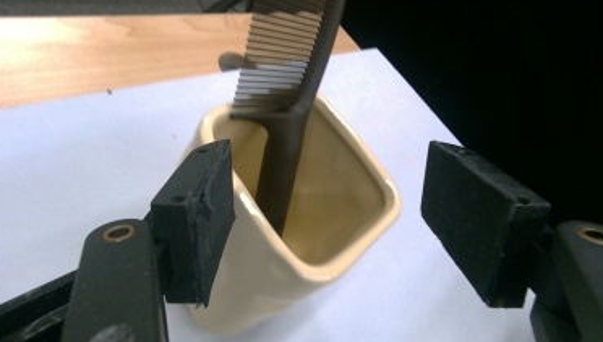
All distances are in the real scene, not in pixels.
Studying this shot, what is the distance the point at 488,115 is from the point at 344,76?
832 millimetres

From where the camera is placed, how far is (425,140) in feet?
1.49

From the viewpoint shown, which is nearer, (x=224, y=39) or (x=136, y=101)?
(x=136, y=101)

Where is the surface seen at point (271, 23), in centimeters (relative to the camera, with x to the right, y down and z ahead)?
(-1.2, -6.1, 14.3)

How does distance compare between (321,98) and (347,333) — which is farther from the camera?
(347,333)

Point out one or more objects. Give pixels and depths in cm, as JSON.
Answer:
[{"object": "dark brown plastic comb", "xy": [290, 89], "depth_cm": 16.0}]

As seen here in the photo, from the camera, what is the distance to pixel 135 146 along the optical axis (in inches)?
9.38

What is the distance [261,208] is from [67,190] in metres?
0.12

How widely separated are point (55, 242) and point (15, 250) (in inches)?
0.68

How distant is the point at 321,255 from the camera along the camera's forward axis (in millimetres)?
195

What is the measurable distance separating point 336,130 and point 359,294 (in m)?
0.15

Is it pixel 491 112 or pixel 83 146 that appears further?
pixel 491 112

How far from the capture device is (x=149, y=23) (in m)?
0.34

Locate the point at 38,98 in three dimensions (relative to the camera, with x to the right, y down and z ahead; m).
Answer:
(-0.187, -0.052, 0.241)

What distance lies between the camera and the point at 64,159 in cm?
20.9

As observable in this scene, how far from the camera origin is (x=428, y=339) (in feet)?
0.93

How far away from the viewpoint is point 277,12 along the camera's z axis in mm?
142

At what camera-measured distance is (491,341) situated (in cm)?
31.8
